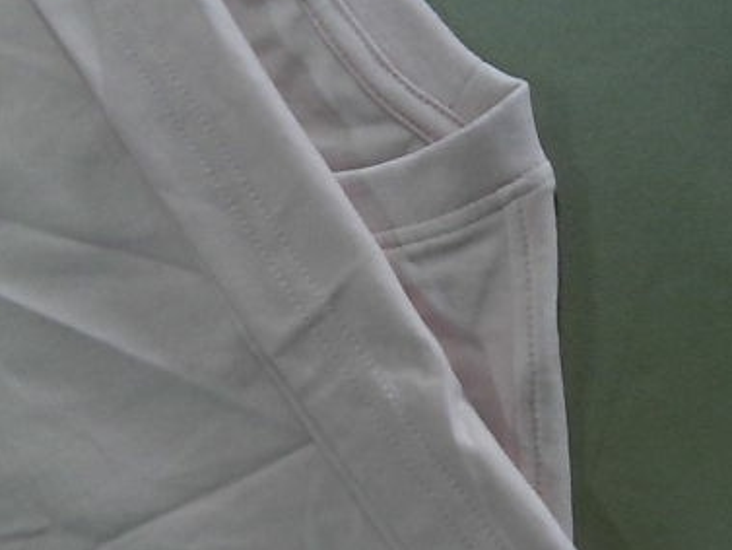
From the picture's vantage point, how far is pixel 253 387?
218 millimetres

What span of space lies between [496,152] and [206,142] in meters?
0.069

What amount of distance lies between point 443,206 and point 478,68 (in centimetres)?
3.4

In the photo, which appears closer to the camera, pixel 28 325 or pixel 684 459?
pixel 684 459

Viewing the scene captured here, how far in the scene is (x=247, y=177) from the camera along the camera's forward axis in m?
0.219

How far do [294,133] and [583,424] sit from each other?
96mm

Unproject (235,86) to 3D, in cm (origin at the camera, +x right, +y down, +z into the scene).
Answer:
(-3.1, -4.5, 21.9)

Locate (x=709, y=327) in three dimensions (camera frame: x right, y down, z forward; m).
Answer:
(0.078, 0.012, 0.198)

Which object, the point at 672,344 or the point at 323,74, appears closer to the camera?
the point at 672,344

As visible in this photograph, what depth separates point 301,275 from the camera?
0.711 feet

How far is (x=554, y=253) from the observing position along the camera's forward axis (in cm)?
20.5

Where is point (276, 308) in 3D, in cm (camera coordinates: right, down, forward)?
(-2.1, 0.8, 21.8)

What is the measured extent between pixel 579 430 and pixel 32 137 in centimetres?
15.1

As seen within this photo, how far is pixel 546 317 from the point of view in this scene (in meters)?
0.205

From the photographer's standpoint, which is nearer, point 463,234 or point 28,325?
point 463,234

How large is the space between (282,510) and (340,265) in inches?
2.35

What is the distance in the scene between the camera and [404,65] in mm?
215

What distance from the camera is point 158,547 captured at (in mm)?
221

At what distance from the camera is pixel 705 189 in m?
0.200

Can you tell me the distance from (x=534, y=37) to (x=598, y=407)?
3.46 inches

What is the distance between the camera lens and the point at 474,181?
0.209 m
